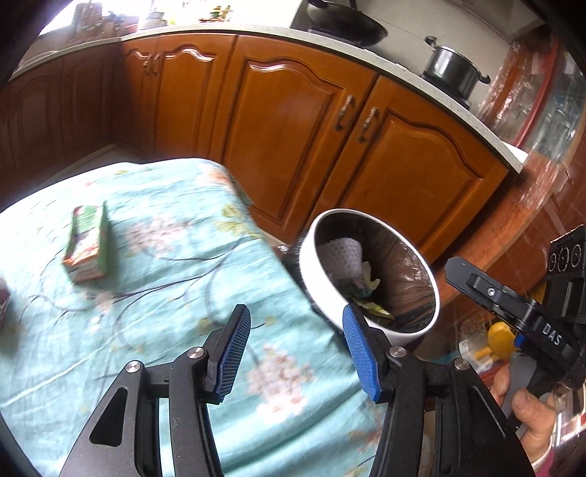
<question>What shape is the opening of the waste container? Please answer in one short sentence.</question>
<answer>The opening is round.</answer>
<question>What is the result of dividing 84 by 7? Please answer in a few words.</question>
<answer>Twelve</answer>
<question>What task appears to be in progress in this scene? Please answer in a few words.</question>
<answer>Clearing items off a table</answer>
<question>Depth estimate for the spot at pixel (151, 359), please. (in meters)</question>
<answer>0.133 meters</answer>
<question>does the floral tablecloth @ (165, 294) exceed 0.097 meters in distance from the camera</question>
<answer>Yep</answer>
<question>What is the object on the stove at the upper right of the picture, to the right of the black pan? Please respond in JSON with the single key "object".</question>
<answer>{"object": "metal cooking pot"}</answer>
